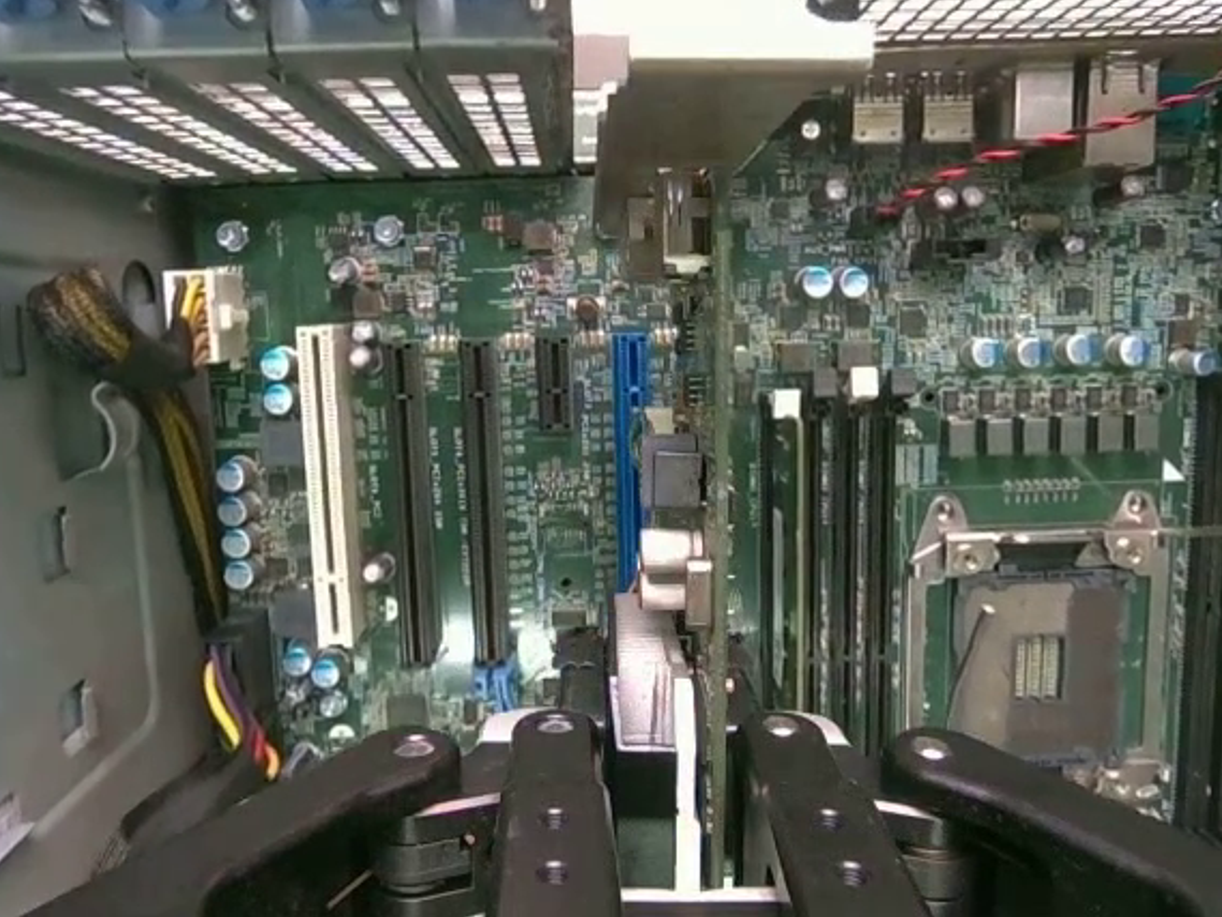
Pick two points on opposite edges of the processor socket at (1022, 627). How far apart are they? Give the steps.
Physical span ≈ 7.8 cm
Edge pixels: (903, 627), (1167, 627)
Apparent span = 1167 - 903 = 264 px
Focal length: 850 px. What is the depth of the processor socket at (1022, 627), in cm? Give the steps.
Depth = focal length * physical span / apparent span = 850 * 7.8 / 264 = 25.1 cm
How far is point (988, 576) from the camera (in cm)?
23.9
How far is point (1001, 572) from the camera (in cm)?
23.9
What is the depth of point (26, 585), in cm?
16.6
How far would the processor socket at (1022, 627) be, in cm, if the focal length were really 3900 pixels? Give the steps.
Depth = focal length * physical span / apparent span = 3900 * 7.8 / 264 = 115.2 cm
